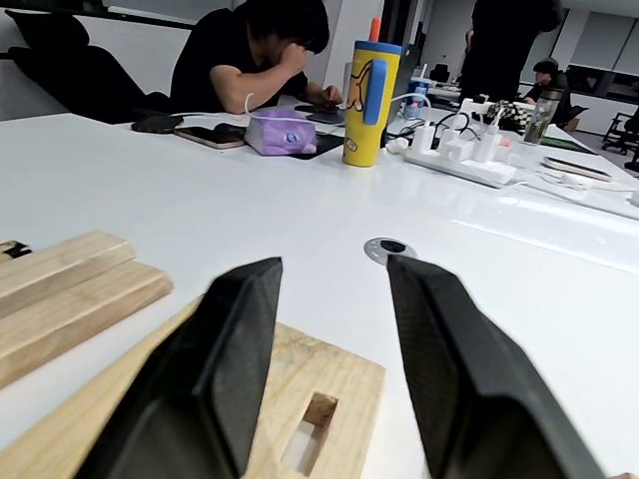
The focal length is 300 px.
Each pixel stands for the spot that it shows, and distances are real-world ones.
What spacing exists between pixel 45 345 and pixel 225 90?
92.4 centimetres

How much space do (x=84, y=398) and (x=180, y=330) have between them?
121mm

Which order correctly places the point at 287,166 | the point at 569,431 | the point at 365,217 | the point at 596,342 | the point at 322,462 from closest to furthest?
1. the point at 569,431
2. the point at 322,462
3. the point at 596,342
4. the point at 365,217
5. the point at 287,166

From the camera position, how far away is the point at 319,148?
70.1cm

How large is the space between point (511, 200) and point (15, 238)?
685mm

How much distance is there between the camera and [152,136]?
607mm

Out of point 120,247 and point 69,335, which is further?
point 120,247

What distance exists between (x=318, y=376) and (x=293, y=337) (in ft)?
0.098

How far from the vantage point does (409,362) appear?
0.081 metres

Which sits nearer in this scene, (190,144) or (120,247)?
(120,247)

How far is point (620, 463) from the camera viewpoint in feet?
0.542

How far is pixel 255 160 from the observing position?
564 mm

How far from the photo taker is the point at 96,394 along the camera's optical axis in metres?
0.141

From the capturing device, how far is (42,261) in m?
0.222

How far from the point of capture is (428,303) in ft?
0.221

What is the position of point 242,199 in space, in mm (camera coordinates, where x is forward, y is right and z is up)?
(412, -111, 75)

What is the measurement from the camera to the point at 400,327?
89 mm

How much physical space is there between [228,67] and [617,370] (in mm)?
1081

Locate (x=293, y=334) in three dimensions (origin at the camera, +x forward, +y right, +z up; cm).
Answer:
(18.5, -1.9, -5.0)

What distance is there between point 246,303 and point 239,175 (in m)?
0.455

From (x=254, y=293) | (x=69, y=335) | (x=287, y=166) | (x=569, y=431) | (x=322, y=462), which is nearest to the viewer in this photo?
(x=569, y=431)

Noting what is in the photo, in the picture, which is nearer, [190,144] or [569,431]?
[569,431]

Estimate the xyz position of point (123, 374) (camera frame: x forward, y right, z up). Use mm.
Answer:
(150, -100, -60)
